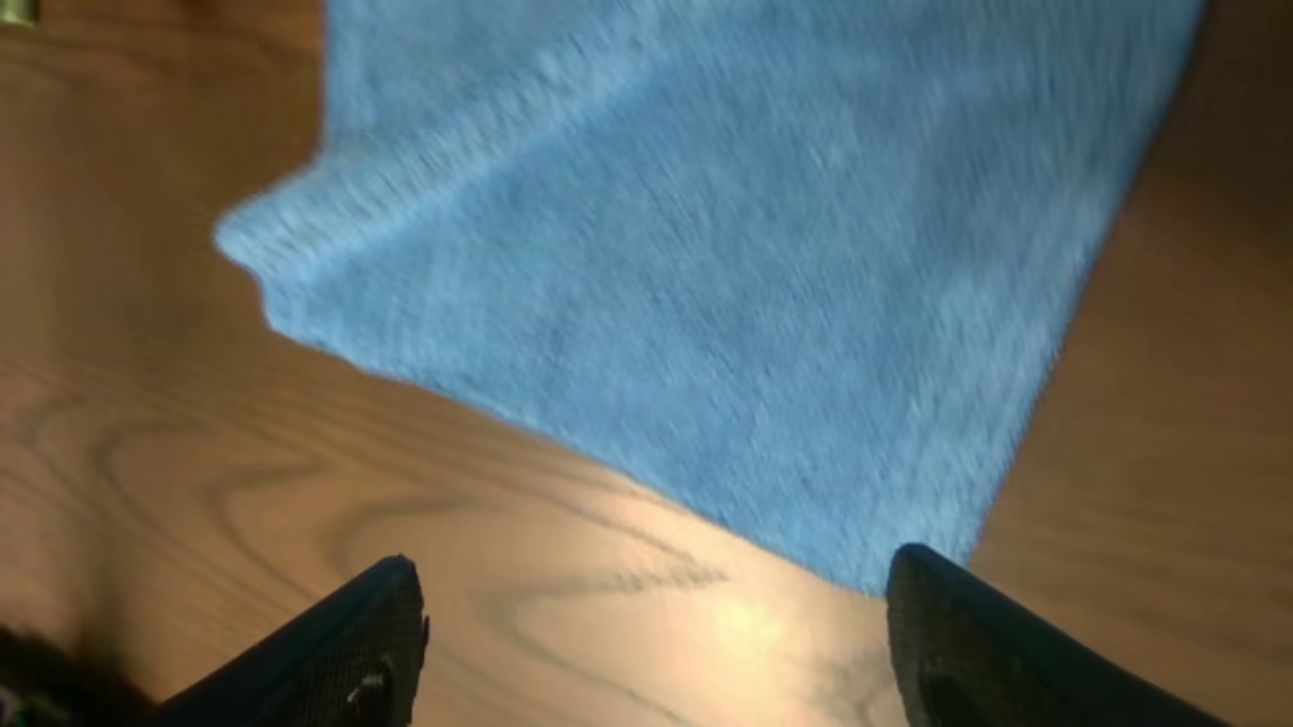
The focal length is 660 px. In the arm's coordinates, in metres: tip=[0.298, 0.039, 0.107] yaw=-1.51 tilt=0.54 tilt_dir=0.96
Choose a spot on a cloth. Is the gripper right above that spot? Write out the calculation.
Cloth: pixel (702, 225)
Going straight down, the gripper lands at: (807, 436)
Error right in the image ≈ -0.035 m
Error up in the image ≈ 0.065 m
Image right, in the arm's axes = (cos(yaw), sin(yaw)) = (cos(-1.51), sin(-1.51)) = (0.061, -0.998)
Image up, in the arm's axes = (-sin(yaw), cos(yaw)) = (0.998, 0.061)
Move = error right × image right + error up × image up = -0.035 × (0.061, -0.998) + 0.065 × (0.998, 0.061) = (0.063, 0.039) m
Goal = tip + move = (0.298, 0.039) + (0.063, 0.039) = (0.361, 0.078) m
Distance to move = √(0.063² + 0.039²) = 0.074 m
Lined up (within 0.02 m)? 0.074 ≥ 0.02, so no
